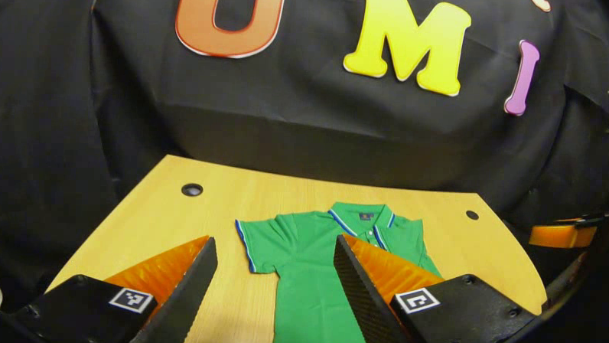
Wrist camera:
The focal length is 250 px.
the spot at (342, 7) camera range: 44.8 cm
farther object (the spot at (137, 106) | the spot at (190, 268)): the spot at (137, 106)
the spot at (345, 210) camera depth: 57.1 cm
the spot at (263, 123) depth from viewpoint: 58.6 cm
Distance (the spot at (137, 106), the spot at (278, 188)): 46.4 cm
